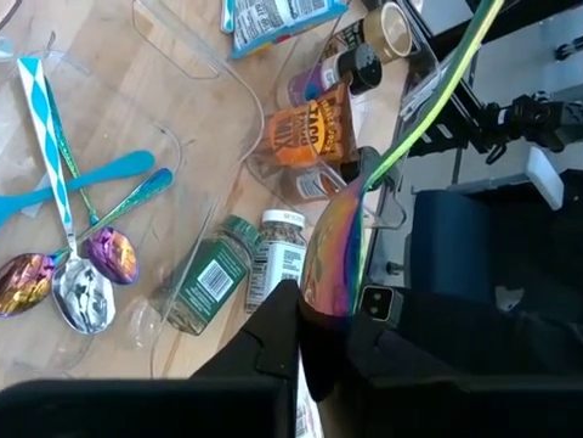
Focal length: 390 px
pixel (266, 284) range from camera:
38.0 centimeters
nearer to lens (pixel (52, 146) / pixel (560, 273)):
pixel (52, 146)
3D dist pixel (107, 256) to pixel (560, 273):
147.5 centimeters
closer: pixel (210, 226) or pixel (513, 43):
pixel (210, 226)
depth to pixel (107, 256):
28.9 centimeters
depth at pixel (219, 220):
38.8 centimeters
